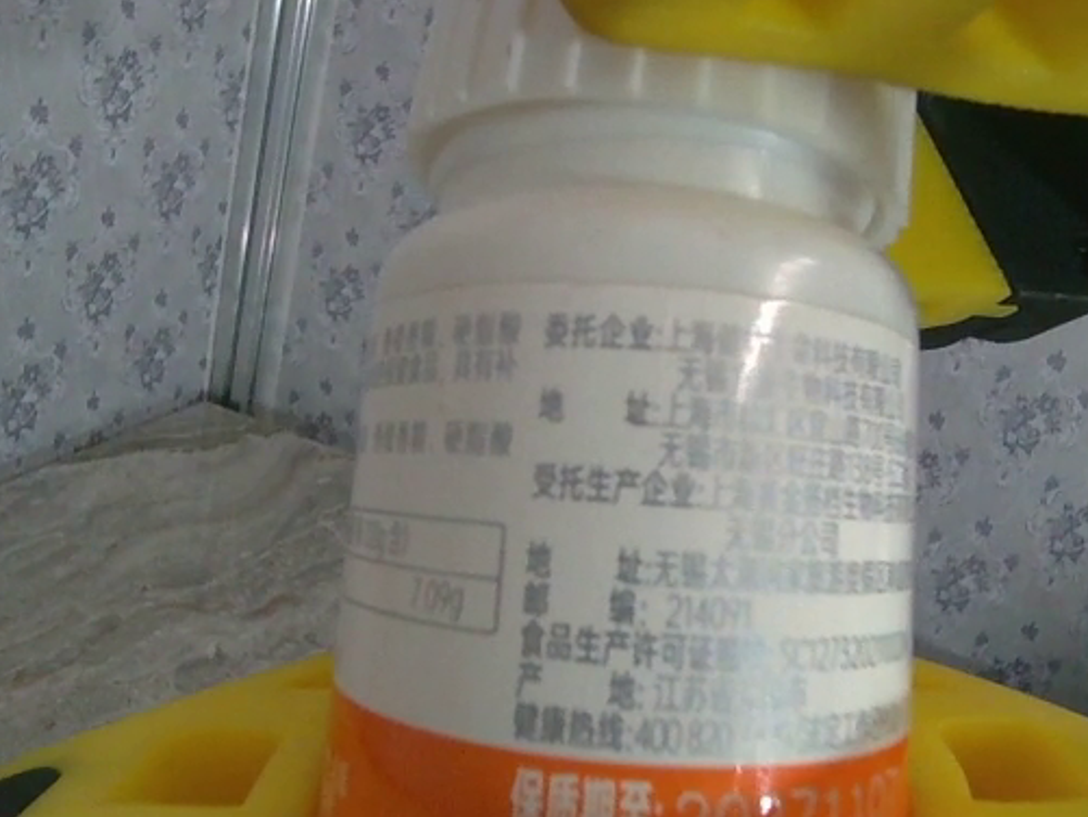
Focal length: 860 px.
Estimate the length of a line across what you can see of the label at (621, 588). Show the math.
Real span ≈ 4.2 cm
Edges: (343, 582), (908, 595)
Span in the image = √((908 − 343)² + (595 − 582)²) = 565 px
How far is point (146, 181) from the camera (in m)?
0.569
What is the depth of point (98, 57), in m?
0.501
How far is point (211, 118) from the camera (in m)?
0.613
